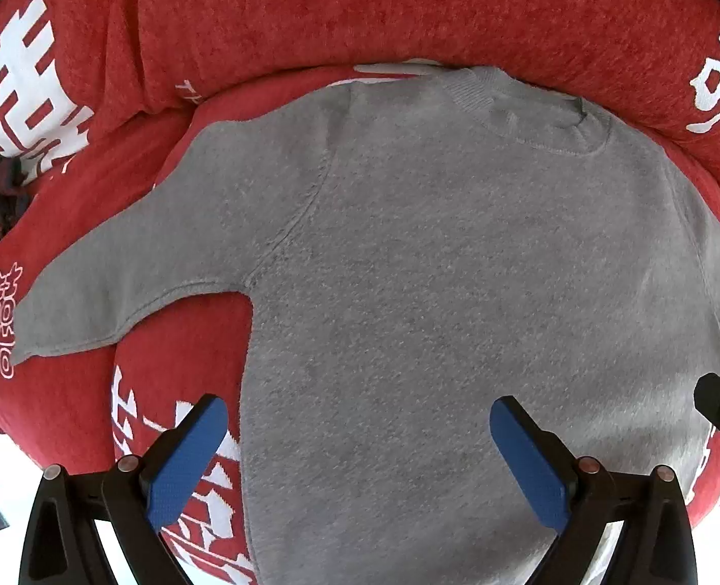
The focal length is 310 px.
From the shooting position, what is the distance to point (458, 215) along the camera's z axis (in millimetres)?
184

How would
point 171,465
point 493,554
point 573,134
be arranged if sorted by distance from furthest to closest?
point 573,134
point 493,554
point 171,465

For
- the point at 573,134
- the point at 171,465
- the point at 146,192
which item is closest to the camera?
the point at 171,465

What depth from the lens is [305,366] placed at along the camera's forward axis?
6.75 inches

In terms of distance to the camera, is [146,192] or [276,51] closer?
[276,51]

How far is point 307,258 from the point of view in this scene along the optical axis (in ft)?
0.608

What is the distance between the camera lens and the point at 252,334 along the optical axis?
178 millimetres

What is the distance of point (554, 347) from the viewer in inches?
6.20

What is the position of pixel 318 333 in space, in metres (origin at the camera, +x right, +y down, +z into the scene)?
(-0.023, 0.023, 0.174)

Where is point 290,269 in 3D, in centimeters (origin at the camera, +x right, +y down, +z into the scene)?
(-4.1, -1.4, 18.4)

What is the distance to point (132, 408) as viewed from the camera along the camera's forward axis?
0.198 metres

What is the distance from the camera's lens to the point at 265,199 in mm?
200

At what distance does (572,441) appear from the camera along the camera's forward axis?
0.141 metres

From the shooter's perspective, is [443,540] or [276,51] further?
[276,51]

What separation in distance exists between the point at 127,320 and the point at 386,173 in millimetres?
236

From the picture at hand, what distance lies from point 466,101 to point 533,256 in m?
0.141

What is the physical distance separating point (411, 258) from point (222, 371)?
0.450 feet

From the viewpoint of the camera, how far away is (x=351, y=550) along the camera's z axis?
5.58 inches

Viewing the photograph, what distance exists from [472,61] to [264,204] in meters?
0.212

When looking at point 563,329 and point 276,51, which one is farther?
point 276,51

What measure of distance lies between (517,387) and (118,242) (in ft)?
1.110

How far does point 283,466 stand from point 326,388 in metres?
0.054

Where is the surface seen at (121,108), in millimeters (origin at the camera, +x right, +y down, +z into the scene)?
(-269, -214, 236)
